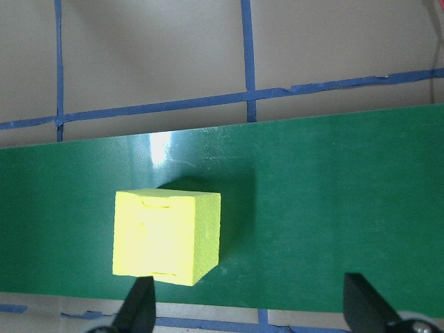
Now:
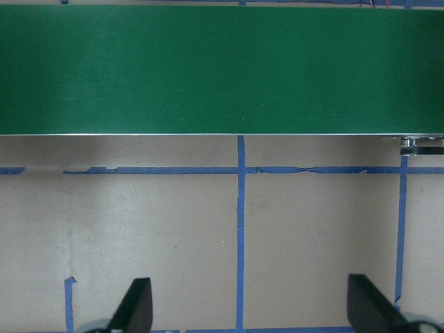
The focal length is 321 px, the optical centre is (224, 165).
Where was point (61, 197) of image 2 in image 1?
out of view
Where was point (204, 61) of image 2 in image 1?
hidden
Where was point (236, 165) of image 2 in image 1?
[256, 321]
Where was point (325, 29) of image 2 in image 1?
[359, 147]
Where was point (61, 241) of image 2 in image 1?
out of view
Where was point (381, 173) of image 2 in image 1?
out of view
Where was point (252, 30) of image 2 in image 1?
[246, 157]
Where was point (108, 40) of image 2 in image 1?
[76, 183]
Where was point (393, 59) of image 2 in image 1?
out of view
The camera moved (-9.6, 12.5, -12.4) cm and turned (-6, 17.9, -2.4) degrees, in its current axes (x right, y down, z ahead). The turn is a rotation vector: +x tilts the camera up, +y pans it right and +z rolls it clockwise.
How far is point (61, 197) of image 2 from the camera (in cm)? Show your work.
Match in image 1: out of view, so can't triangulate
Depth: about 45.5 cm
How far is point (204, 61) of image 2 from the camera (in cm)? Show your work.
Match in image 1: hidden, so can't triangulate
Depth: about 37.9 cm
